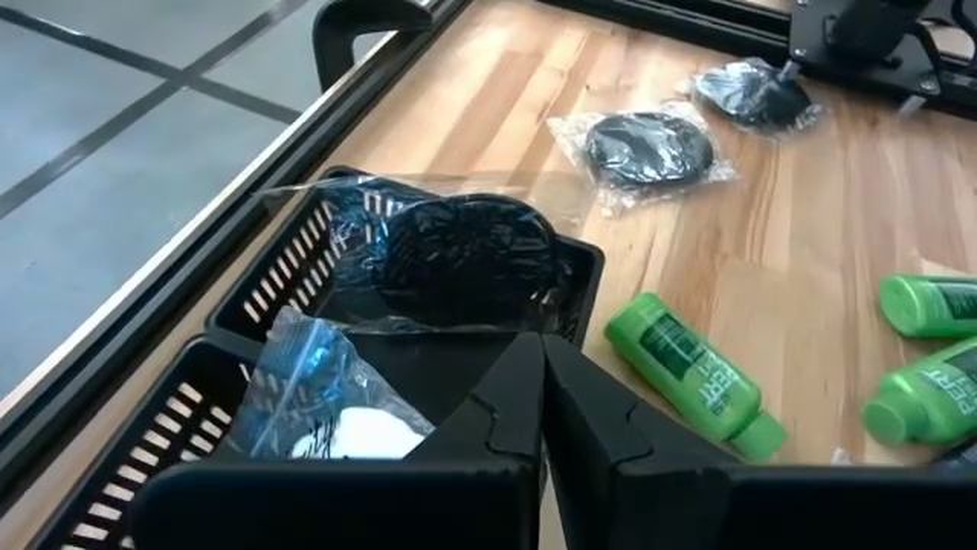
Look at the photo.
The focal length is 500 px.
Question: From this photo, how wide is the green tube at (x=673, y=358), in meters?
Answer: 0.035 meters

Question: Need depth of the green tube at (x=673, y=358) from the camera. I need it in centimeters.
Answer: 25.7 centimeters

